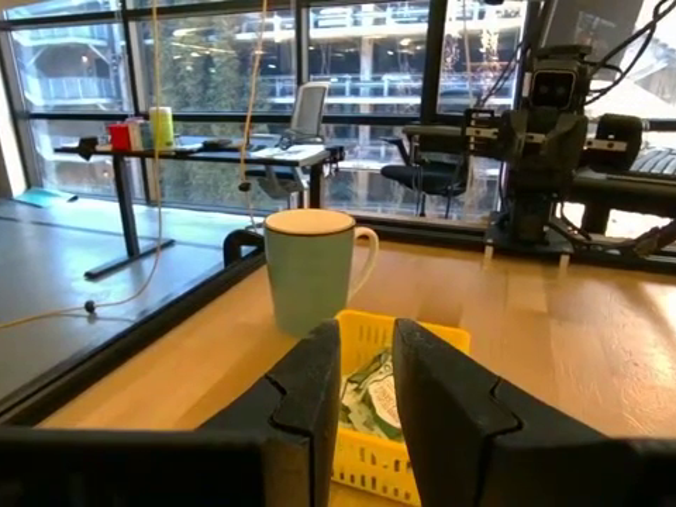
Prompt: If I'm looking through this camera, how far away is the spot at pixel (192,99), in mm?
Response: 3399

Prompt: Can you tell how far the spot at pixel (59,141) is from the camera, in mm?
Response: 3865

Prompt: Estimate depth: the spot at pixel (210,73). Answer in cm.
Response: 330.3

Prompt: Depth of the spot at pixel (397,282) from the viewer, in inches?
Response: 24.6

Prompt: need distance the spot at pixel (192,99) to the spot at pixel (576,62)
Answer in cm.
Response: 332.0

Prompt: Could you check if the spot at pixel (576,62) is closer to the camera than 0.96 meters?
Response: Yes

